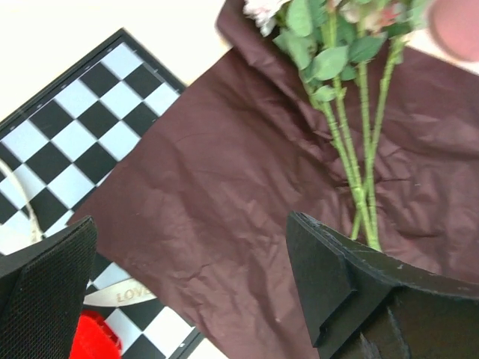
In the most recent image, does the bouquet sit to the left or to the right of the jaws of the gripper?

right

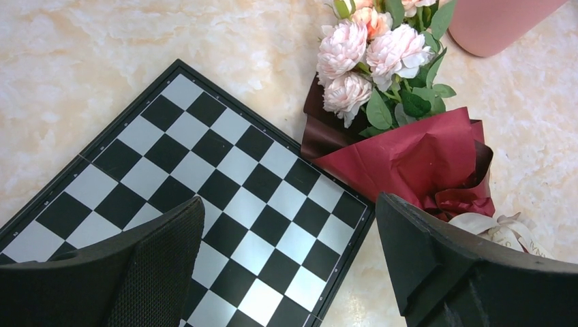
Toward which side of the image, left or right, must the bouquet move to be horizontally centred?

left

